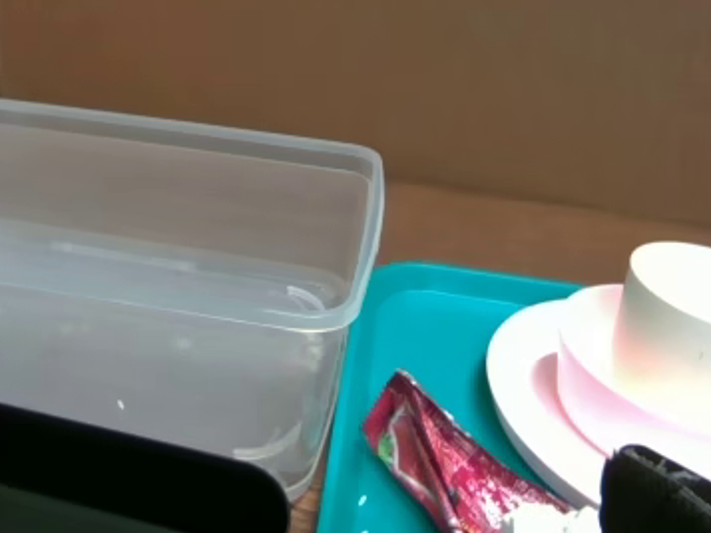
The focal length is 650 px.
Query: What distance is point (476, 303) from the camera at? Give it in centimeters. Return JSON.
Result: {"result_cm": 44.7}
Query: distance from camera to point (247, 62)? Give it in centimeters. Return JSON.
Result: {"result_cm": 59.2}
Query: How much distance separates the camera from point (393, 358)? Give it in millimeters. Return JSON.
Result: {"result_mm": 387}
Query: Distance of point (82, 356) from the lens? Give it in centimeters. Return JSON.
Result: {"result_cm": 27.0}
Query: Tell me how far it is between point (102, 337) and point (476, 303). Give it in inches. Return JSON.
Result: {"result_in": 10.4}
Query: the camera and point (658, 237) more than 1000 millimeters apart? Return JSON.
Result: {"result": false}
